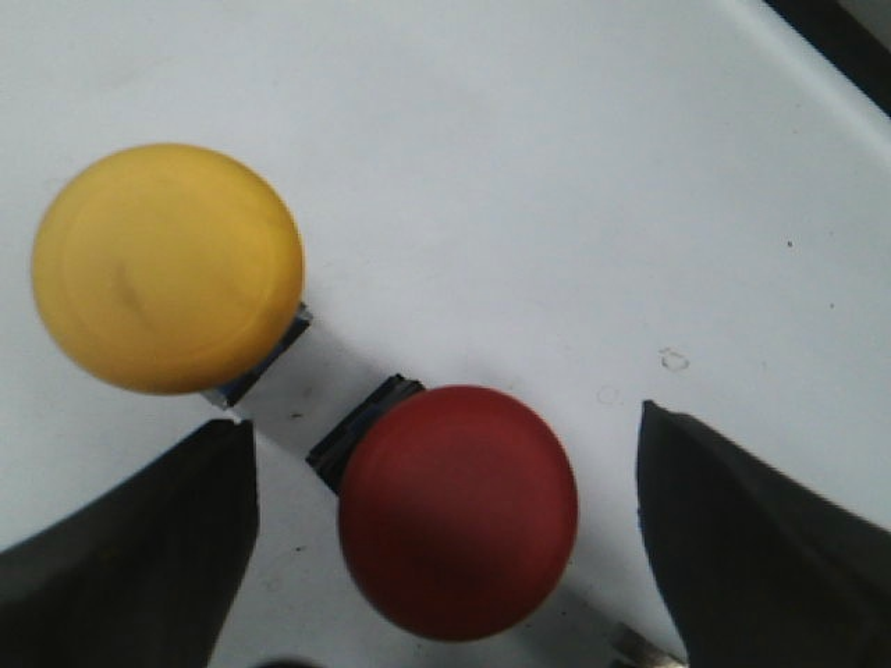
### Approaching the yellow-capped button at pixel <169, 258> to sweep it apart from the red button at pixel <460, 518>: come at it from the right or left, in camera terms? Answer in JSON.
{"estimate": "right"}

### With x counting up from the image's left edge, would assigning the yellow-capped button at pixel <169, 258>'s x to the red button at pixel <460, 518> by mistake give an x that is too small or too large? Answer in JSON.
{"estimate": "too small"}

